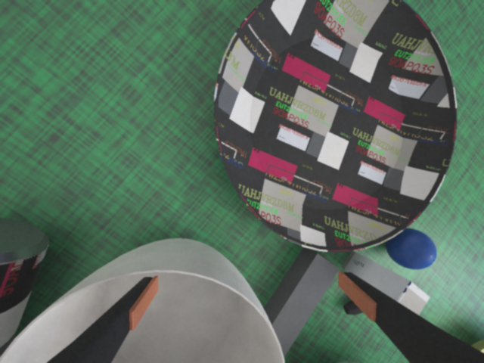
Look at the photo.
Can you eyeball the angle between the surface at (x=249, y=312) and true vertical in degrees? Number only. 12
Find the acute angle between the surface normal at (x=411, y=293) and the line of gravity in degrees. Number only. 0
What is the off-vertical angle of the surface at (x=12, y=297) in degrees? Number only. 12
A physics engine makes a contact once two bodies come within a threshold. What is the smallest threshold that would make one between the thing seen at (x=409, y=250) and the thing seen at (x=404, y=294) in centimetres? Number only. 1.7
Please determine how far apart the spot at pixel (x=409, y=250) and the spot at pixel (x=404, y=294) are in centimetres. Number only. 5.4
